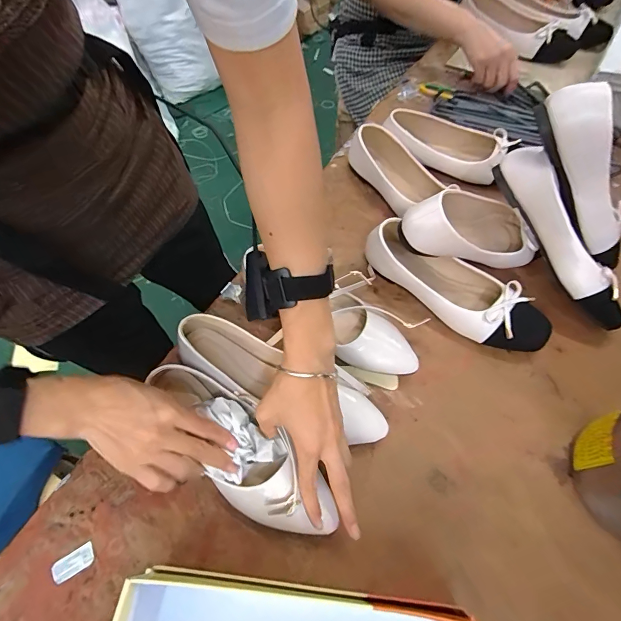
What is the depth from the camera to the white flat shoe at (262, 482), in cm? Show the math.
Edges: (166, 364), (316, 535)
True size parallel to the image plane ≈ 24.0 cm
Size in the image = √((316 − 166)² + (535 − 364)²) = 227 px
Focal length ≈ 380 px
Distance from the camera = focal length × true size / size in the image = 380 × 24.0 / 227 = 40.2 cm
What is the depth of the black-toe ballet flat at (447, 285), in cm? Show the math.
Edges: (365, 244), (548, 339)
True size parallel to the image plane ≈ 27.4 cm
Size in the image = √((548 − 365)² + (339 − 244)²) = 206 px
Distance from the camera = focal length × true size / size in the image = 380 × 27.4 / 206 = 50.5 cm
